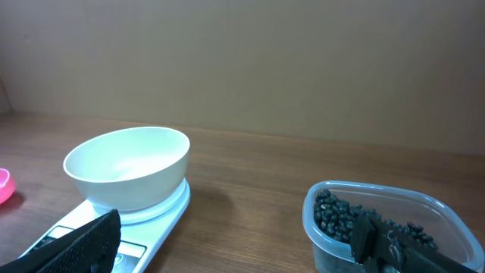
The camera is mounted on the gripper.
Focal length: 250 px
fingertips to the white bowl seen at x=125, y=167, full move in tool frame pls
Left: 7.5 inches, down: 5.6 inches, forward: 10.7 inches.

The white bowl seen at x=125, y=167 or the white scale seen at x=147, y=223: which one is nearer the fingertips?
The white scale.

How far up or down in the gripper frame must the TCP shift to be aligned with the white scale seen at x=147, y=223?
Down: 6.6 inches.

